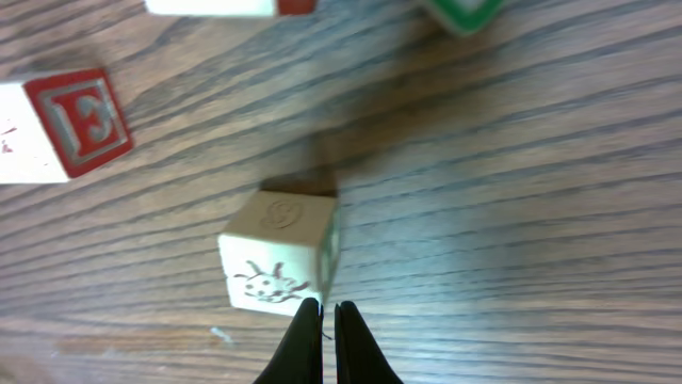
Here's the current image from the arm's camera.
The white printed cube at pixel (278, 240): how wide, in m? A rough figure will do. 0.04 meters
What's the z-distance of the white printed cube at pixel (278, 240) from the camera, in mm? 104 millimeters
